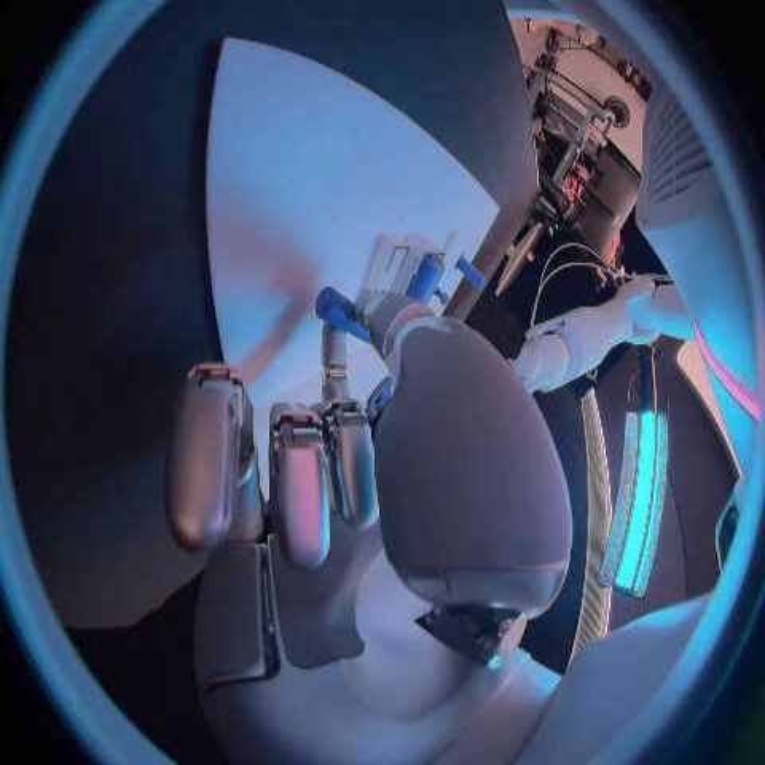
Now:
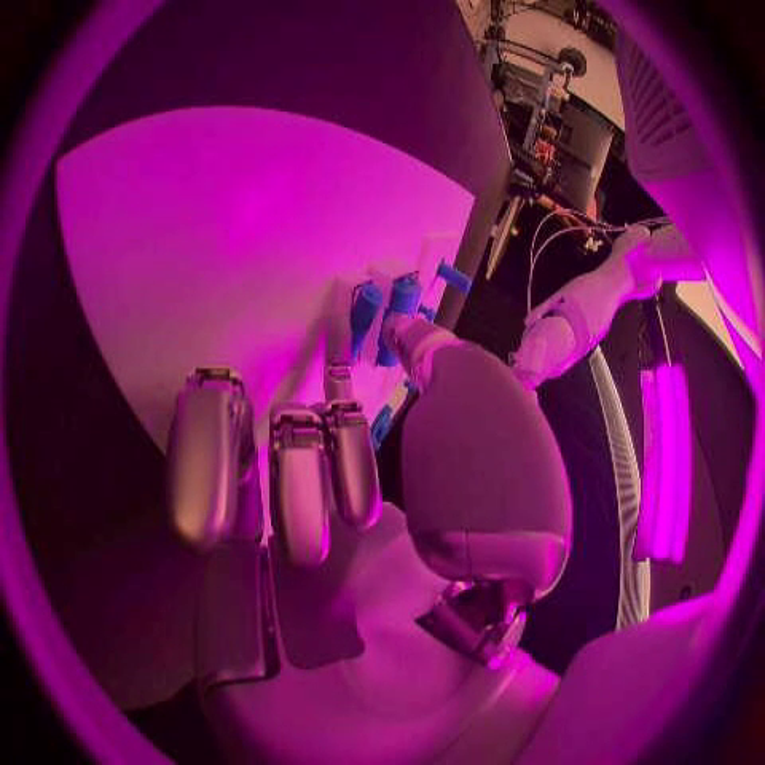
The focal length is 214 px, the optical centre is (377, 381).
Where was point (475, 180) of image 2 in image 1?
[503, 194]
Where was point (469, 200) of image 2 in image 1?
[494, 209]
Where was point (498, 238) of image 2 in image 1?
[513, 258]
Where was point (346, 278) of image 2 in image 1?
[389, 236]
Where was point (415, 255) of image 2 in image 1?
[442, 240]
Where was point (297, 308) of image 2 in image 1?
[349, 246]
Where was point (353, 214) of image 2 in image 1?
[405, 188]
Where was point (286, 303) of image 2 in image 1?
[343, 238]
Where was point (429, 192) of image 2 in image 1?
[463, 191]
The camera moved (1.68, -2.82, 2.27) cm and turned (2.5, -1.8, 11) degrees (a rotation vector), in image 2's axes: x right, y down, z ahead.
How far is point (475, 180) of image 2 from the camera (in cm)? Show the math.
Match in image 1: (503, 194)
Lens distortion: too large to triangulate
Depth by eye ≈ 24.2 cm
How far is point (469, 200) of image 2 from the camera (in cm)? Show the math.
Match in image 1: (494, 209)
Lens distortion: too large to triangulate
Depth by eye ≈ 25.3 cm
